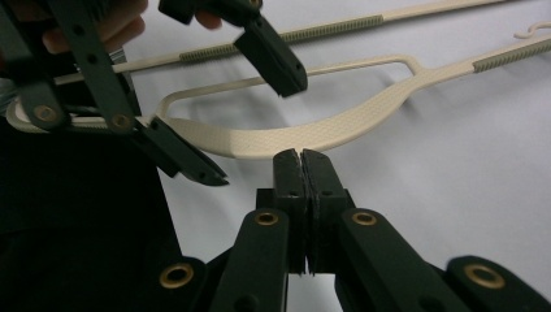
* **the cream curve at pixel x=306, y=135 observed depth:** 11.0 centimeters
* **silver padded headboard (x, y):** no silver padded headboard in view
